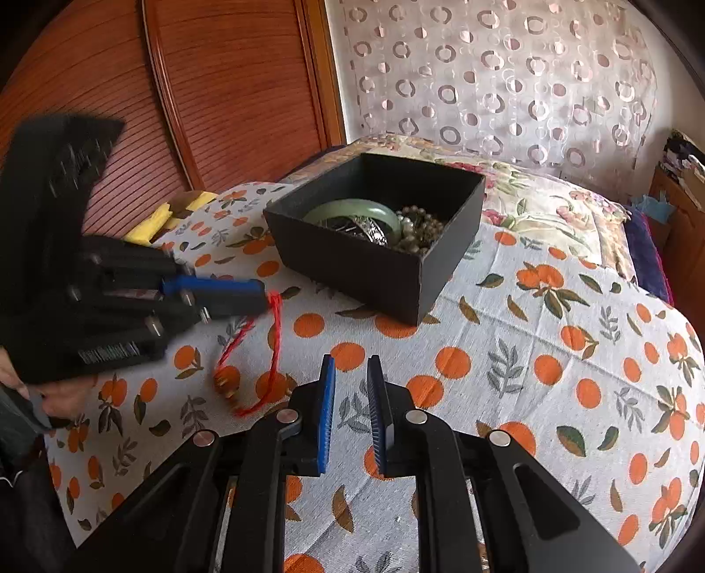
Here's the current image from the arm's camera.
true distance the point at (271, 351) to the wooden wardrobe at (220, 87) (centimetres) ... 99
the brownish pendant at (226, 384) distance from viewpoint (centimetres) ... 16
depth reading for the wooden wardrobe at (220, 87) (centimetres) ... 65
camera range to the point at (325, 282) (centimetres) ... 20
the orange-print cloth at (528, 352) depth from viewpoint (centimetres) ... 14
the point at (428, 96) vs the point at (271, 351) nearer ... point at (271, 351)
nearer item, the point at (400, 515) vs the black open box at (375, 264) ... point at (400, 515)
